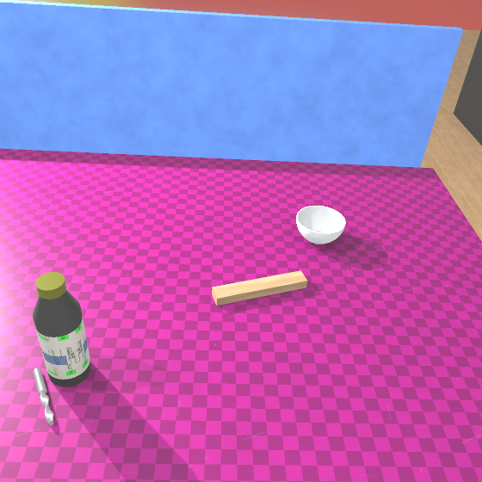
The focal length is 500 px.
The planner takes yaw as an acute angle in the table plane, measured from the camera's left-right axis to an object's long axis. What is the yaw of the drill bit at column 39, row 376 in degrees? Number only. 61
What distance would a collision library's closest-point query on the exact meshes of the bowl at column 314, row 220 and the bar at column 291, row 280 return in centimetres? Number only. 7
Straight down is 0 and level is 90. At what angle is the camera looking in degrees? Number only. 53
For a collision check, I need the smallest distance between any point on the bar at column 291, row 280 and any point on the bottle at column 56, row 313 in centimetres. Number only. 19
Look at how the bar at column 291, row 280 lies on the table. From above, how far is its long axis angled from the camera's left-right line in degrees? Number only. 19
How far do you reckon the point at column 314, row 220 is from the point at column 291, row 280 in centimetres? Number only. 17
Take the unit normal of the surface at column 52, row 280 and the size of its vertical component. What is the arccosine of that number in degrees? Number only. 0
